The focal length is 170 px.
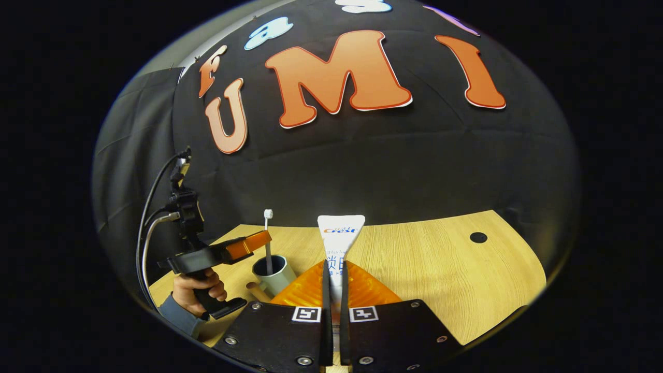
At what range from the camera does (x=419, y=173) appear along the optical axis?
0.373 metres

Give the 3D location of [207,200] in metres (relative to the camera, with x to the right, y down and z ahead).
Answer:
(-0.621, 0.051, 0.646)

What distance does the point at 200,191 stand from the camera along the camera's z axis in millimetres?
631

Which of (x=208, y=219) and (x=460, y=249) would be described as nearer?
(x=460, y=249)

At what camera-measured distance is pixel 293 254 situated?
0.421 metres

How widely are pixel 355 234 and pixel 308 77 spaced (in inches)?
16.44

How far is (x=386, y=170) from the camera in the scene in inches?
15.66

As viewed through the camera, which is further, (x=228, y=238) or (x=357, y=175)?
(x=228, y=238)

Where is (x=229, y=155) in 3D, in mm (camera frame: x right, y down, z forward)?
(-397, -157, 530)

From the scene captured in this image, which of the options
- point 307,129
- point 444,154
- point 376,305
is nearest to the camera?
point 376,305

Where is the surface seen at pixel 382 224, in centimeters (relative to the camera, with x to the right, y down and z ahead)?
(14.5, 11.2, 48.3)

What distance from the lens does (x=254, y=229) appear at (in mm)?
609

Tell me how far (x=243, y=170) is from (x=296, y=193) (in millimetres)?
231

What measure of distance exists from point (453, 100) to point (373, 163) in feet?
0.922

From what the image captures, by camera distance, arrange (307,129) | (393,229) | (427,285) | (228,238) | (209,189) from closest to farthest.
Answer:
1. (427,285)
2. (307,129)
3. (393,229)
4. (228,238)
5. (209,189)

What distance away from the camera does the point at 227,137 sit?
0.499 m

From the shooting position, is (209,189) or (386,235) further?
(209,189)

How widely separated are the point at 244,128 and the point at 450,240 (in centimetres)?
70.7

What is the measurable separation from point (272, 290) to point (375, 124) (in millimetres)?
446

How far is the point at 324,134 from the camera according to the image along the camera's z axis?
398mm

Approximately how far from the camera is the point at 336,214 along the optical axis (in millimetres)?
510

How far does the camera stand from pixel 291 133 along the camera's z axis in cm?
42.1

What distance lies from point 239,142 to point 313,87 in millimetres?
332
